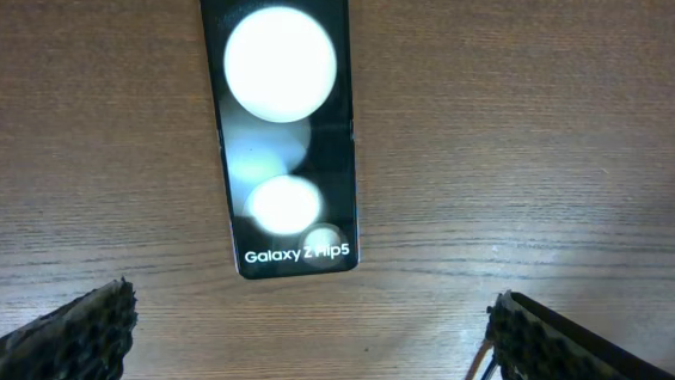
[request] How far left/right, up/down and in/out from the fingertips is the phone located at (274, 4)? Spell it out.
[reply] left two centimetres, up six centimetres, forward thirteen centimetres
